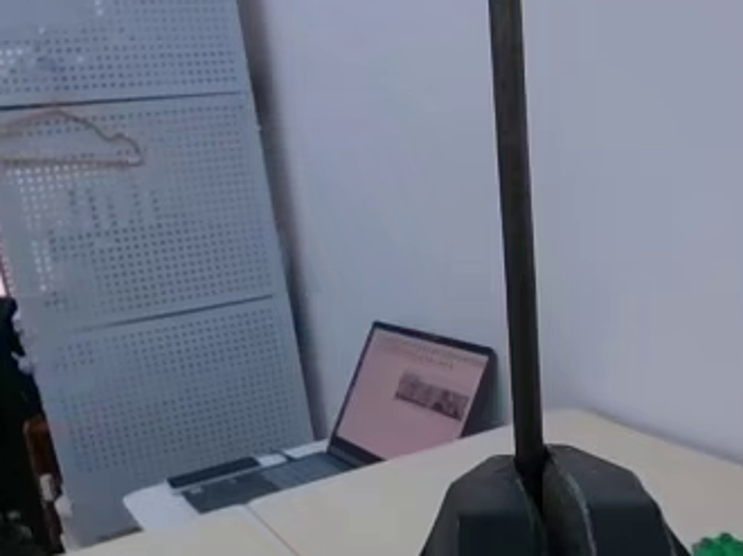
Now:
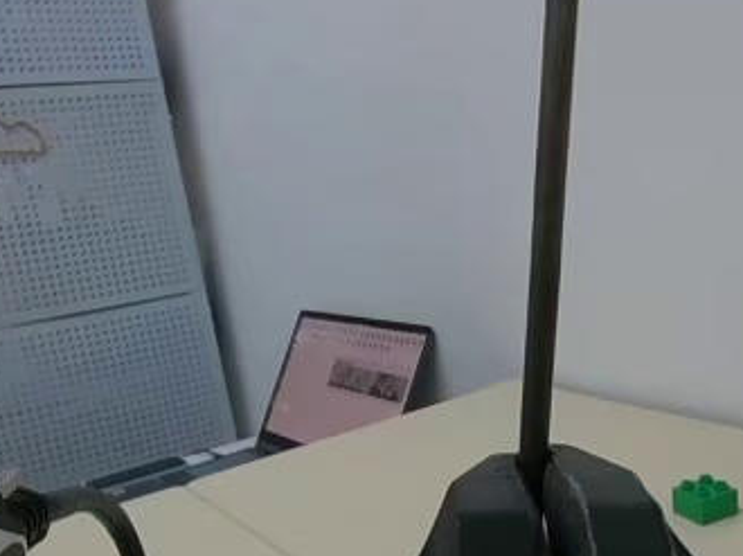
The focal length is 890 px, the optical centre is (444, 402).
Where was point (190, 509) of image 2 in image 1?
[250, 534]
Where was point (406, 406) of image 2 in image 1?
[464, 427]
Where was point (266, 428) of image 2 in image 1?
[337, 434]
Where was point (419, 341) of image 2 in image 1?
[481, 361]
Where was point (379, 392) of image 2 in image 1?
[441, 409]
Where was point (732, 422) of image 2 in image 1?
out of view
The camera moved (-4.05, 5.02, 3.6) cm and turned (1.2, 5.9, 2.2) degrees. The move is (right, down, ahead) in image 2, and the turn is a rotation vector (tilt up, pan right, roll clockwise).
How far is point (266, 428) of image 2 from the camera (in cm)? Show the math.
In image 1: (337, 434)
Lens distortion: small
With the camera's turn undone = (337, 434) rotated by (-1.2, -5.9, -2.2) degrees = (244, 459)
Shift in y = 459 - 428 = 31 px
Pixels from centre = 459 - 402 = 57 px
Depth = (focal length * move down - pixels from centre * move ahead) / shift = (890 * 5.02 - 57 * 3.6) / 31 = (4467.8 - 205.2) / 31 = 4262.6 / 31 = 137.5 cm
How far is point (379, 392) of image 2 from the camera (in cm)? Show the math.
In image 1: (441, 409)
Lens distortion: small
With the camera's turn undone = (441, 409) rotated by (-1.2, -5.9, -2.2) degrees = (350, 430)
Shift in y = 430 - 392 = 38 px
Pixels from centre = 430 - 402 = 28 px
Depth = (focal length * move down - pixels from centre * move ahead) / shift = (890 * 5.02 - 28 * 3.6) / 38 = (4467.8 - 100.8) / 38 = 4367 / 38 = 114.9 cm
